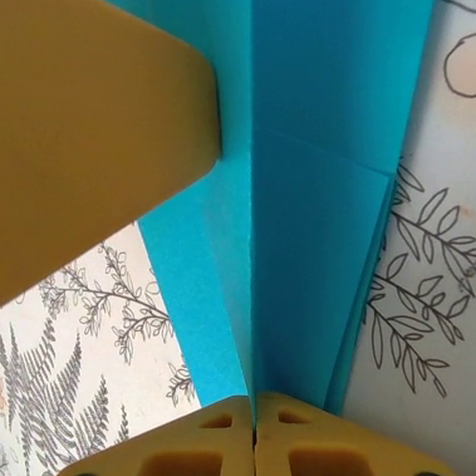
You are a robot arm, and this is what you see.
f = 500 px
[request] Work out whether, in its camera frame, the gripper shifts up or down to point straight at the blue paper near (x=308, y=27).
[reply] up
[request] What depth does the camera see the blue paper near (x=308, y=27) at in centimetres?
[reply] 7.1
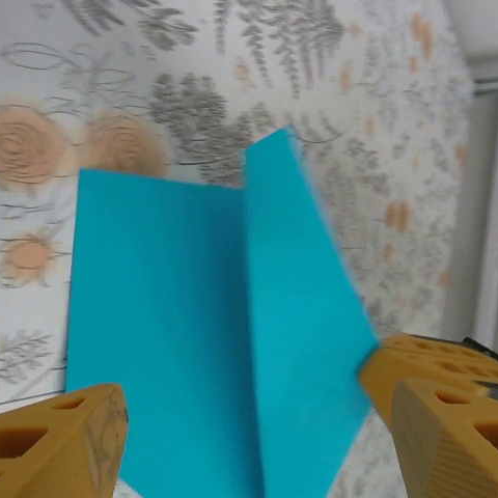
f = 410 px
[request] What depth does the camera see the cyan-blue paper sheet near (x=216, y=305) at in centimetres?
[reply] 18.5
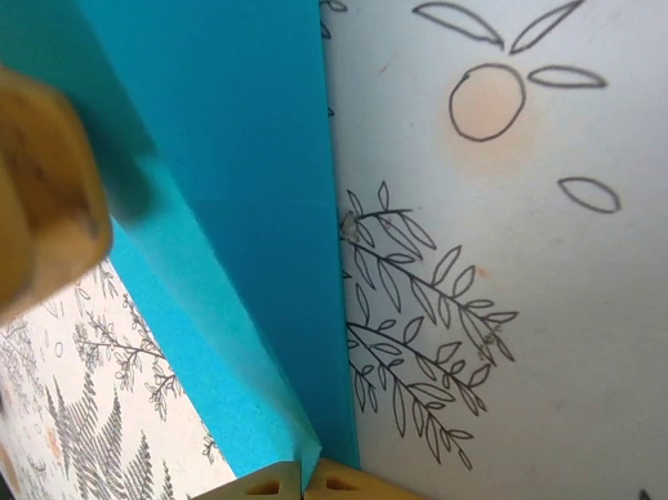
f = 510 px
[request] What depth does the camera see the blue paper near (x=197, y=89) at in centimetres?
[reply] 6.0
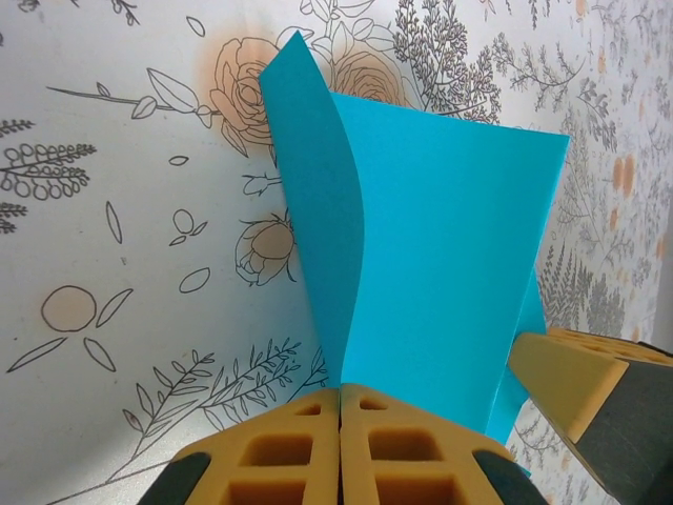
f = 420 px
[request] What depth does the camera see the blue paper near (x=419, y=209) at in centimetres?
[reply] 9.9
